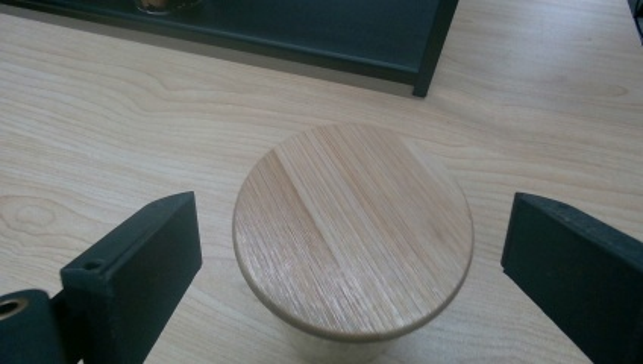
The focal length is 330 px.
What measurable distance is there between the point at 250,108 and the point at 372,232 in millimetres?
167

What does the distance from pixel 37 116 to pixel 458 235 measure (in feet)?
0.922

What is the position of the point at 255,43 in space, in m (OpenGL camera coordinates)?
(-0.051, 0.107, -0.254)

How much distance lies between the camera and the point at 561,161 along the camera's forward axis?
200 millimetres

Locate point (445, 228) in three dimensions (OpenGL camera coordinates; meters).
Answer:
(0.033, -0.012, -0.089)

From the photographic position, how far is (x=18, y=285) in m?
0.164

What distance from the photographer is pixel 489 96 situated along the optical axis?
231 millimetres

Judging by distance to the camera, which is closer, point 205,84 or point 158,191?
point 158,191

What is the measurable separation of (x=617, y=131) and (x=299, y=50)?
22.0cm

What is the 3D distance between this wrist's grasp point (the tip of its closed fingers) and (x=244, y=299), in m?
0.083

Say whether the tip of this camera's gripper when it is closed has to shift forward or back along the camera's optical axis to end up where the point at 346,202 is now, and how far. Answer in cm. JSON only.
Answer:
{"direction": "back", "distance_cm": 1.9}

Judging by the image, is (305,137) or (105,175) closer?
(305,137)

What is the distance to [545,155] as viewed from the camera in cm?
20.3

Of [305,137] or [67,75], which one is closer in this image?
[305,137]

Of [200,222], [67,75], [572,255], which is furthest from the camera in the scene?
[67,75]

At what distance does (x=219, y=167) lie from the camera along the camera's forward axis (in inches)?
7.95

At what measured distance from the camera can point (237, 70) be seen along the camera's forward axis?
0.827ft

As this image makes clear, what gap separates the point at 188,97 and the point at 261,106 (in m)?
0.055

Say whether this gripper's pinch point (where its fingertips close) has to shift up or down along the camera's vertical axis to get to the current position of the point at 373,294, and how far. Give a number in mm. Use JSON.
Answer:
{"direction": "down", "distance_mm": 21}

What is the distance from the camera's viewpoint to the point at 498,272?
0.544ft

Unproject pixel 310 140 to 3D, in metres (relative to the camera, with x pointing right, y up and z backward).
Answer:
(-0.004, 0.013, -0.106)

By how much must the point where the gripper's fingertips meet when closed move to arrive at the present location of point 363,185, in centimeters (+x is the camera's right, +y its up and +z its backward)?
(0.3, 0.6, 1.6)

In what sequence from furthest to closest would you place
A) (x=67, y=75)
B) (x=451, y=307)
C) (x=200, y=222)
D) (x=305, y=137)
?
(x=67, y=75)
(x=200, y=222)
(x=451, y=307)
(x=305, y=137)

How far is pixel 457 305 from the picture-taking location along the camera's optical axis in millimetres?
158

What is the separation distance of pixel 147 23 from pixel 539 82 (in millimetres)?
312

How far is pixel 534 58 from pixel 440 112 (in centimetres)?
10.2

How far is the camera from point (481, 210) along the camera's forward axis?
0.600ft
